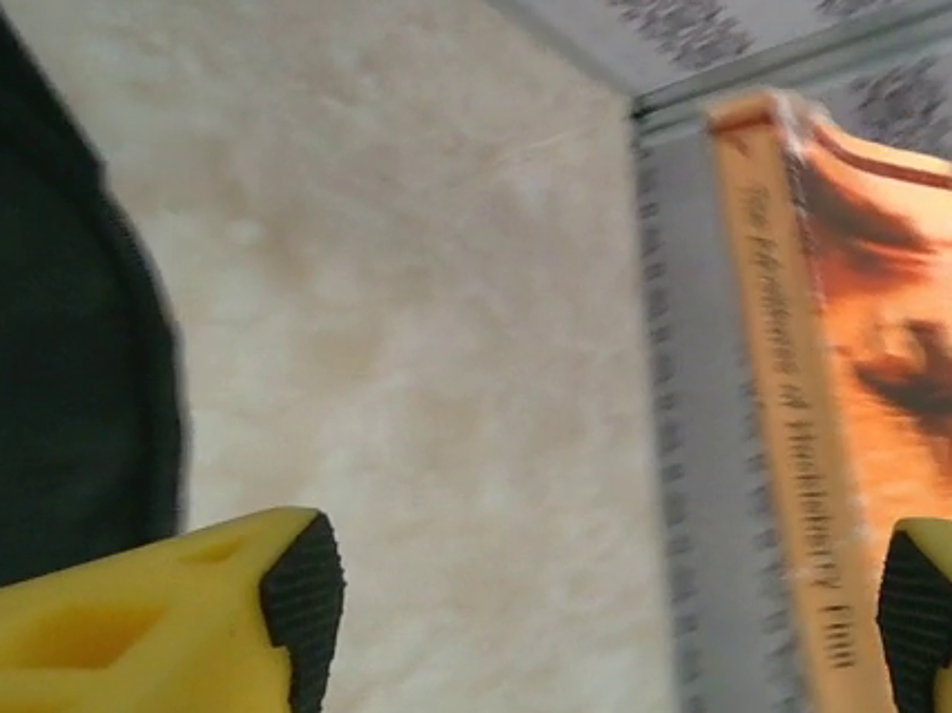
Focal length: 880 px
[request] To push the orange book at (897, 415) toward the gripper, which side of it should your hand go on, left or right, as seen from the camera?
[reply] right
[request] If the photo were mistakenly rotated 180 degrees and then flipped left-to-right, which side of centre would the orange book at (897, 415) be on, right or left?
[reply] right
